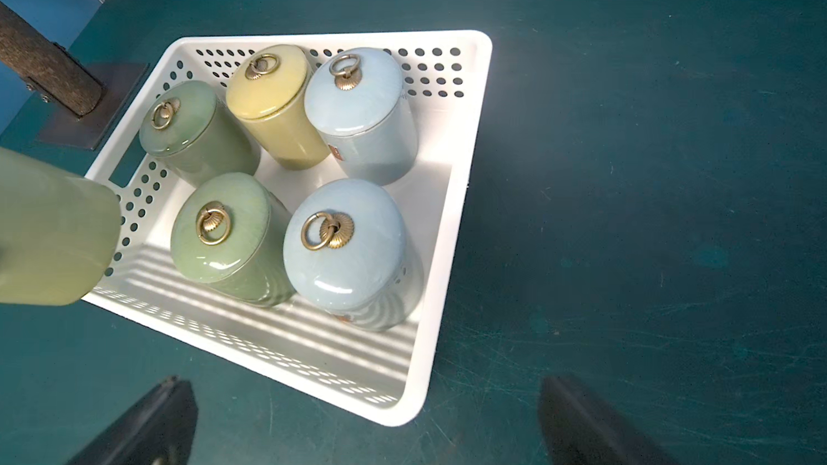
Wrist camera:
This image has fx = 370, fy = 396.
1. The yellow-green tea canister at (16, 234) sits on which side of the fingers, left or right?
left
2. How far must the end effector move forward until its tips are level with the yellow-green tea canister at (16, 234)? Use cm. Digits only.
9.9
